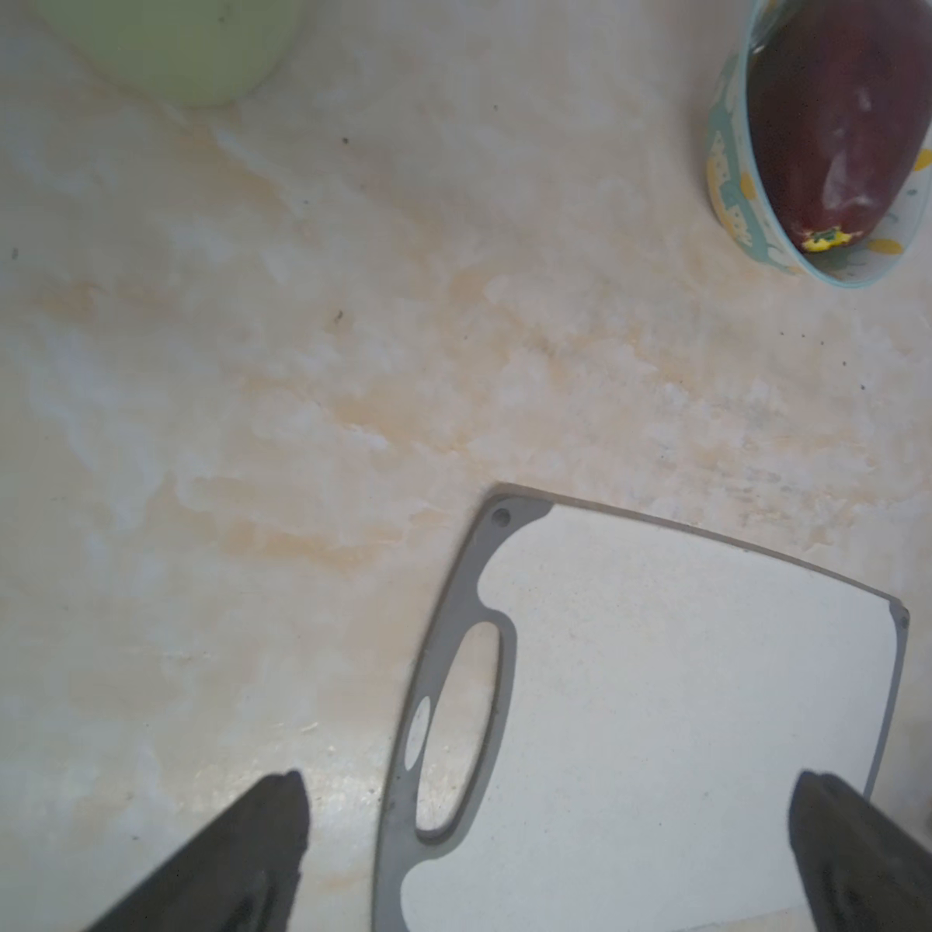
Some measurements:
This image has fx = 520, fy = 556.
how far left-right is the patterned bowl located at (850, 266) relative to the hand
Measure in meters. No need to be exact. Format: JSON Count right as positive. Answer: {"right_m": 0.15}
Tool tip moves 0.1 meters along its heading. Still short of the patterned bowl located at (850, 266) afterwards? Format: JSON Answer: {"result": true}
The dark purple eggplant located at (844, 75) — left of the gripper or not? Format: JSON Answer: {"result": false}
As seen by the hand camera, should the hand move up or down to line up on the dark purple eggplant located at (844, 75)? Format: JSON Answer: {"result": "up"}
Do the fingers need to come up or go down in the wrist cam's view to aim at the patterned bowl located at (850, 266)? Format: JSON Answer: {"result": "up"}
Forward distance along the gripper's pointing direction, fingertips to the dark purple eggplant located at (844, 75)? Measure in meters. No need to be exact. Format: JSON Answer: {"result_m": 0.17}
